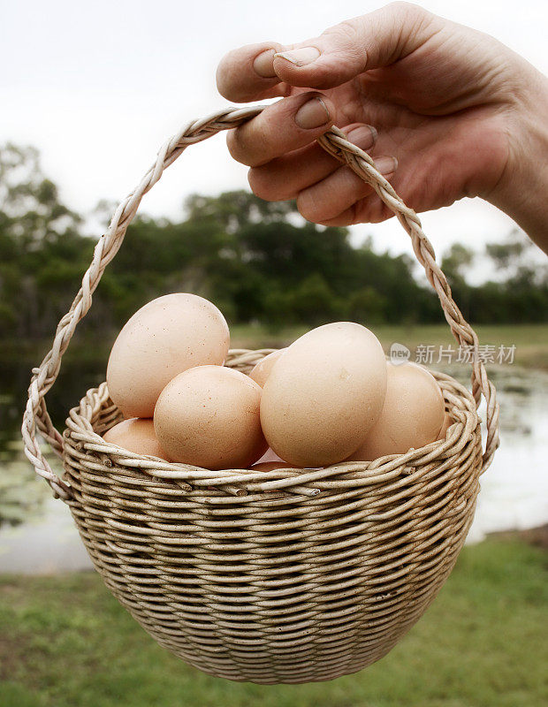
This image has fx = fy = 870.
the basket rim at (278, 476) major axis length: 6.0 in.
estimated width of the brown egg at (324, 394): 1.7 in.
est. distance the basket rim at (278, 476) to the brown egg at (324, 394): 1.7 in.
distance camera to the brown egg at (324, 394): 13.2 in.
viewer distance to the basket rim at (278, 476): 12.2 in.
